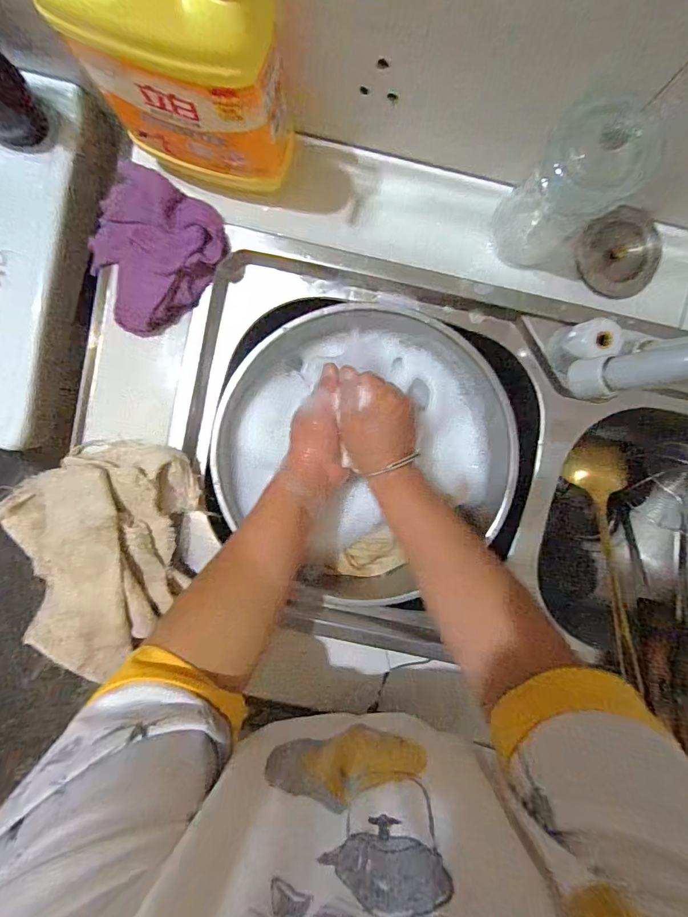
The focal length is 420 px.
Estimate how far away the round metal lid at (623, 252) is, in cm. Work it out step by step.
Edges: (621, 206), (621, 299)
Real size ≈ 9.4 cm
Size in pixels = 299 - 206 = 93 px
Distance = focal length · real size / size in pixels = 420 · 9.4 / 93 = 42.5 cm
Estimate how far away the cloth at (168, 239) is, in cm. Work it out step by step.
Edges: (202, 200), (125, 331)
Real size ≈ 15.2 cm
Size in pixels = √((202 - 125)² + (331 - 200)²) = 152 px
Distance = focal length · real size / size in pixels = 420 · 15.2 / 152 = 42.0 cm
